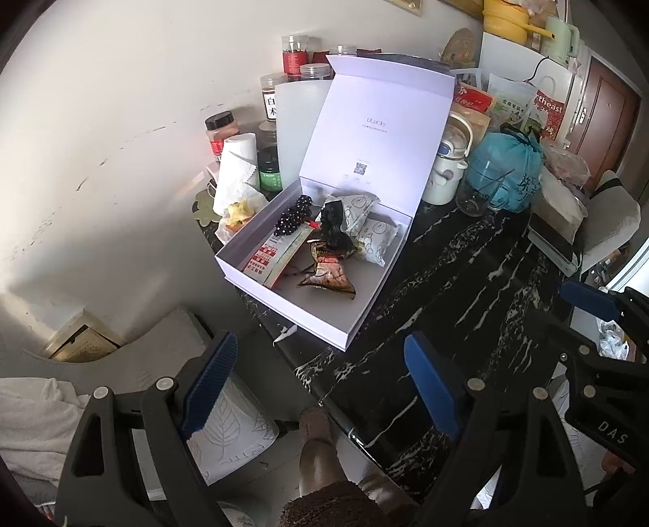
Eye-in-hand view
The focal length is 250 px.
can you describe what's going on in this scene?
an open pale box with some packets and dark items inside sits on a black marbled table. jars, a paper roll, a white kettle and bags are crowded around it against a white wall. dark gripper arms with blue pads reach in from the bottom and right edges.

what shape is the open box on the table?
it's rectangular.

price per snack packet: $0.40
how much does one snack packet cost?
$0.40

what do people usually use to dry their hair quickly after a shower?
a hair dryer

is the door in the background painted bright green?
no, the door is a reddish brown.

What's the depth to the paper roll at <237, 170> in millimetres?
434 mm

